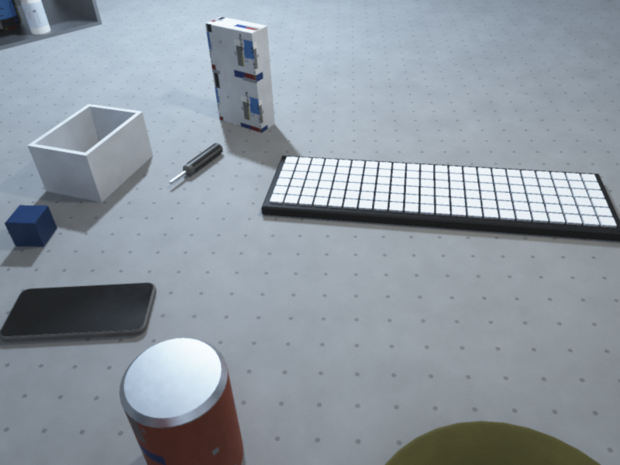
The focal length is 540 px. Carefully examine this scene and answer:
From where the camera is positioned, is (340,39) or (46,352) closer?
(46,352)

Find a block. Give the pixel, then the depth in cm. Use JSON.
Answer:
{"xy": [31, 225], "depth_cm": 64.3}

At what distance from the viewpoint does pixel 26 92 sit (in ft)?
3.378

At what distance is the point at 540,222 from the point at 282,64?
0.646 metres

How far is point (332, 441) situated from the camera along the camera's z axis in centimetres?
45.1

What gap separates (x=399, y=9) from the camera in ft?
4.437

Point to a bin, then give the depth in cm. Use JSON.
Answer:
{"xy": [99, 161], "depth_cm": 71.6}

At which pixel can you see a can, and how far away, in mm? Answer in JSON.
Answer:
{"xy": [182, 404], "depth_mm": 356}

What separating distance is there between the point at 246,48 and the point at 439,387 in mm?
553

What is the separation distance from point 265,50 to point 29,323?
497 mm

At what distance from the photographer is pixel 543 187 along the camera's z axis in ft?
2.289

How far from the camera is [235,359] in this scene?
52.0cm

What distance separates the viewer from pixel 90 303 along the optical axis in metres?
0.574

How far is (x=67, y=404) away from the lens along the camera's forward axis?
48.7 cm

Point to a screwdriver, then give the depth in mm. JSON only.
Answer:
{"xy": [200, 161], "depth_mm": 783}

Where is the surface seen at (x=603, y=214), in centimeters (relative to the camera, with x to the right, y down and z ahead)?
(35.2, -2.2, 65.1)

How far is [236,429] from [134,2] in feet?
4.542

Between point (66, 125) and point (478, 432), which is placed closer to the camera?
point (478, 432)

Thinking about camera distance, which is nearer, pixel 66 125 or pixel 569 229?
pixel 569 229

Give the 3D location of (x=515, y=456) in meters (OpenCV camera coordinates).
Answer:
(0.159, 0.173, 0.420)

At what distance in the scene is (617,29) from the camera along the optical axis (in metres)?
1.190
